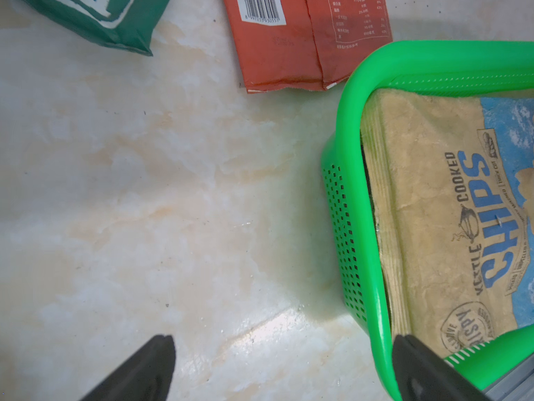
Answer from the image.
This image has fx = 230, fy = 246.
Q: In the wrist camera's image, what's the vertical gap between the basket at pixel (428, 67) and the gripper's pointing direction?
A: 9.5 centimeters up
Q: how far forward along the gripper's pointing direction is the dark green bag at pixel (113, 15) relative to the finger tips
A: about 14.7 centimeters
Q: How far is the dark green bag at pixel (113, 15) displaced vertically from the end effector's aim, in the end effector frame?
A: 12.7 centimeters up
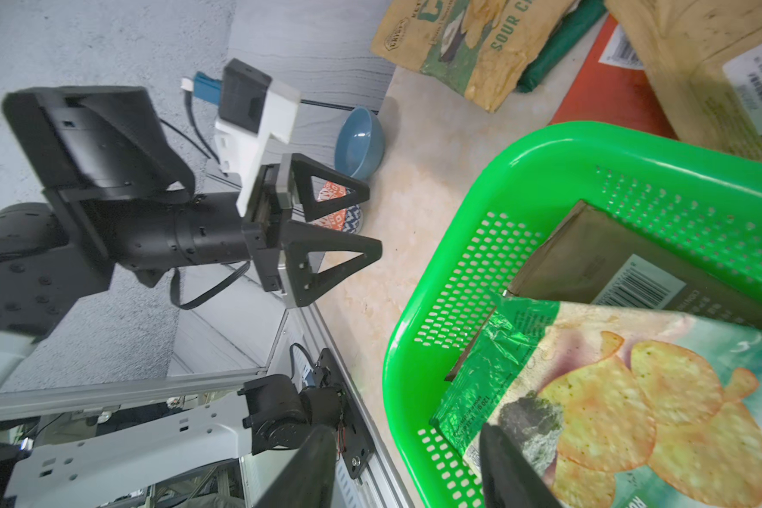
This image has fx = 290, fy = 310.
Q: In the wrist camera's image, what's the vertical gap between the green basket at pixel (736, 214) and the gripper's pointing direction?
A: 4.8 centimeters up
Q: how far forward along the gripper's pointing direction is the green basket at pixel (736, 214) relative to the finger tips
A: about 7.0 centimeters
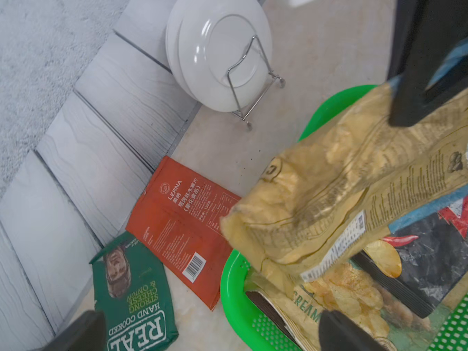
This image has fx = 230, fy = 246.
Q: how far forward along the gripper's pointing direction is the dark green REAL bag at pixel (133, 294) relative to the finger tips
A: about 27.0 centimeters
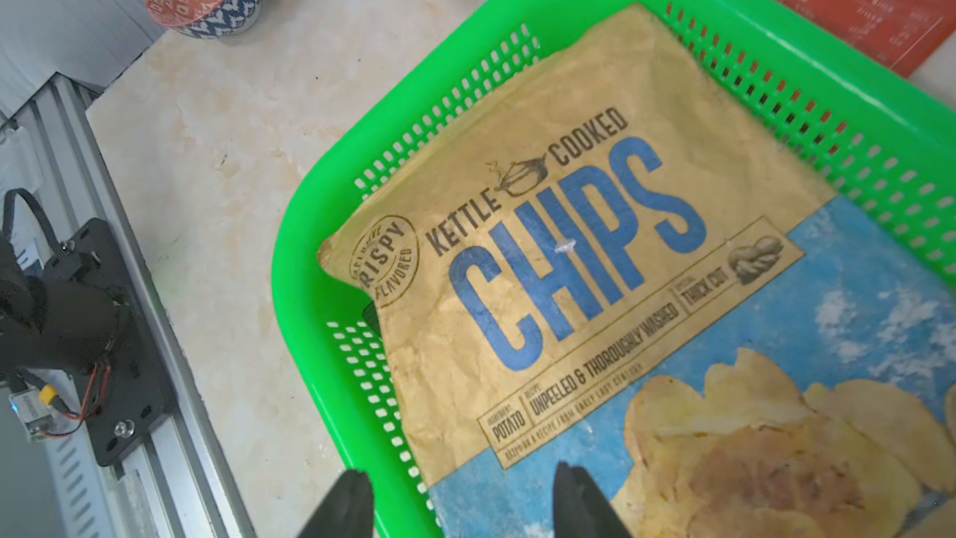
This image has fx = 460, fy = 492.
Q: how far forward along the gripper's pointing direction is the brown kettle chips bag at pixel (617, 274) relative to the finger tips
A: about 9.9 centimeters
